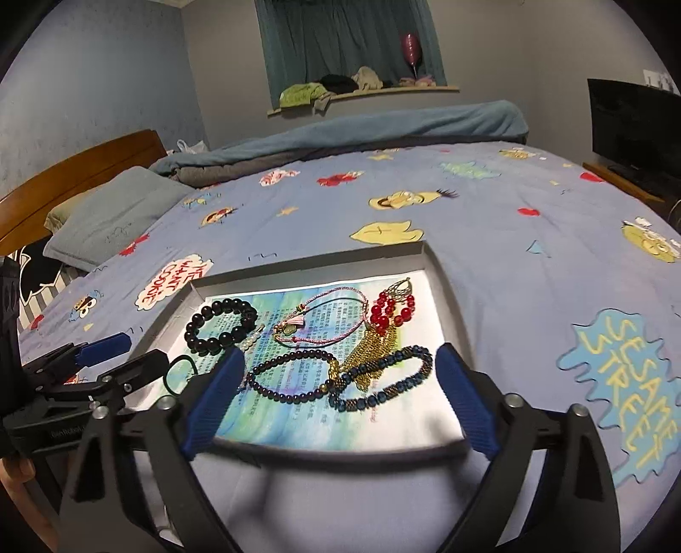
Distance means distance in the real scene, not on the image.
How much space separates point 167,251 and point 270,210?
26.8cm

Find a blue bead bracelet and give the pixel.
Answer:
[383,394]

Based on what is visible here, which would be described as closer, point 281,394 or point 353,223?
point 281,394

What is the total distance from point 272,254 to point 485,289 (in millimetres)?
289

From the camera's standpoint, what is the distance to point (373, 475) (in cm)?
11.7

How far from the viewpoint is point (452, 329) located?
0.171 metres

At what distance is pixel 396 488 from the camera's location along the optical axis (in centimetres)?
10.7

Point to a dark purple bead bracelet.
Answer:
(271, 394)

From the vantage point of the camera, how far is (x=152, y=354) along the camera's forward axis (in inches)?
5.15

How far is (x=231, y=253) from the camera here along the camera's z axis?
0.422m

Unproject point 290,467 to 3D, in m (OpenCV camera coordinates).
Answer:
(-0.029, 0.116, 0.129)

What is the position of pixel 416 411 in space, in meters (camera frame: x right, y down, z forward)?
(0.050, 0.084, 0.146)

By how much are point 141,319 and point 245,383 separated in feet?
0.838

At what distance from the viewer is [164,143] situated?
146.3cm

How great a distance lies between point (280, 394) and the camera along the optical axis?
0.181 m

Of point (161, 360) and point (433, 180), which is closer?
point (161, 360)

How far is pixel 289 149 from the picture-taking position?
1.006m

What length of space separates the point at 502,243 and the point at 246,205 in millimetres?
608

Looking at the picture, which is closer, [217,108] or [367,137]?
[367,137]
